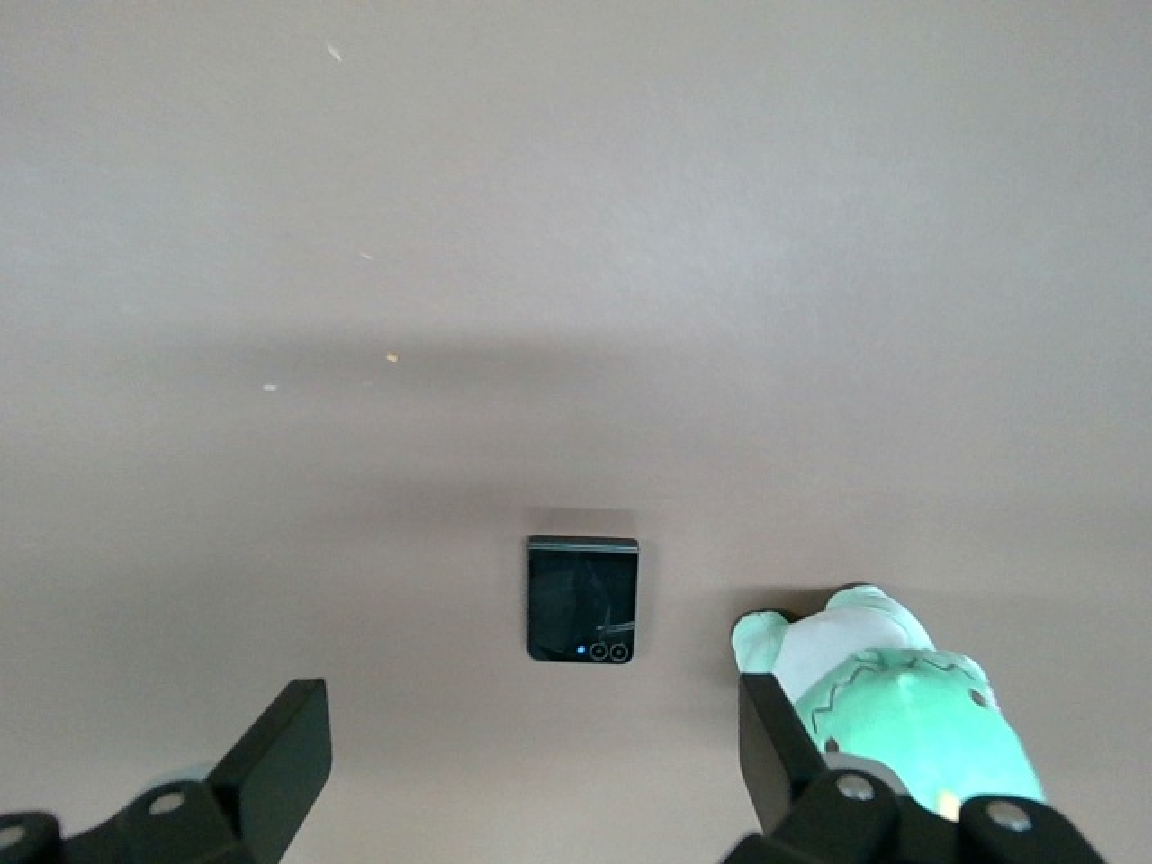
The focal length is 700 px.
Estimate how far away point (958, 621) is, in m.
0.451
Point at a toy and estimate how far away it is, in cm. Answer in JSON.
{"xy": [893, 701], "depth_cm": 29.5}
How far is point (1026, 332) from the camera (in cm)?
41.3
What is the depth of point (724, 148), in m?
0.400
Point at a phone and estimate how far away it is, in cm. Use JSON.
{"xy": [584, 598], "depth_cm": 44.8}
